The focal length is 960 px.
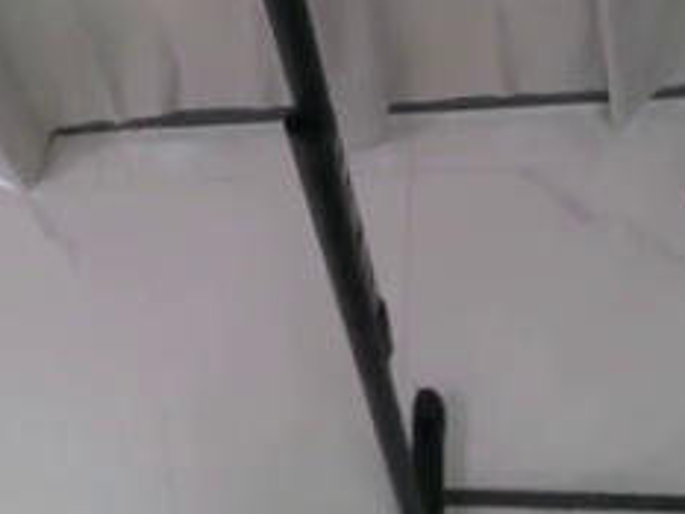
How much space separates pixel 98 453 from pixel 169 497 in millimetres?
116

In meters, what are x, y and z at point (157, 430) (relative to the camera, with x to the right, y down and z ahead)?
(-0.238, 0.219, 1.231)

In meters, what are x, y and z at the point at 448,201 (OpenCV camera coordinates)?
(0.146, -0.080, 1.352)

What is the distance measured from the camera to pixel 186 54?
1407 millimetres

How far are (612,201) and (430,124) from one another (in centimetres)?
28.7

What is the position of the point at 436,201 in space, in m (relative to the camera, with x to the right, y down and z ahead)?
(0.130, -0.080, 1.355)

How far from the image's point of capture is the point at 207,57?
1.406m

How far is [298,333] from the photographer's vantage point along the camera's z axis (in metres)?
1.276

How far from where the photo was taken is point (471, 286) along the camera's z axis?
127.8 centimetres

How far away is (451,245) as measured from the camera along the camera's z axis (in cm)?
131.4

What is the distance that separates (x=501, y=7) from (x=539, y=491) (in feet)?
2.065

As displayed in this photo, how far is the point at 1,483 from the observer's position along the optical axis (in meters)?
1.224

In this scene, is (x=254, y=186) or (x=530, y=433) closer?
(x=530, y=433)

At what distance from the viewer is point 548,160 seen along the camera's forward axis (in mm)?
1362

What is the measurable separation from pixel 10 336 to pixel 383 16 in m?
0.694

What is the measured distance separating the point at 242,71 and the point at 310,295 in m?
0.366

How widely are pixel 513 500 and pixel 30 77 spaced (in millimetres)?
916

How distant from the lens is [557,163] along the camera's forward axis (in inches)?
53.40

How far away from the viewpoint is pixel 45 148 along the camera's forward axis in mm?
1497
